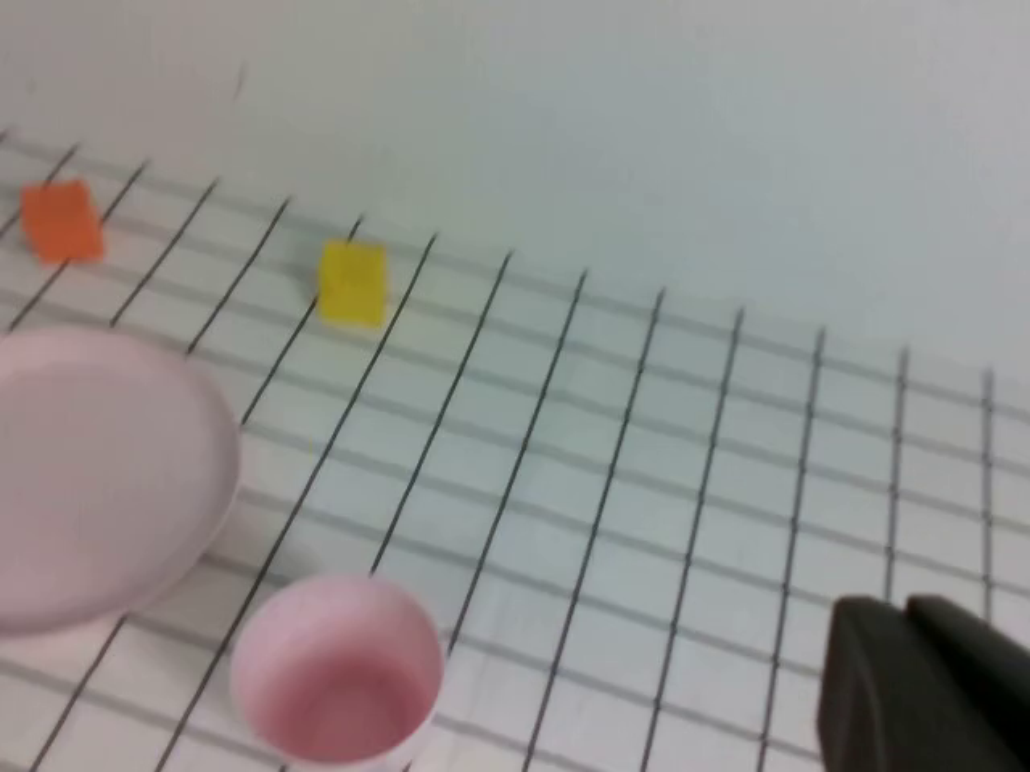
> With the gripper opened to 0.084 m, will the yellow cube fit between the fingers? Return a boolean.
true
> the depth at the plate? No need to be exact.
0.54 m
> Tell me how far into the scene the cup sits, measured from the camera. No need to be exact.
0.46 m
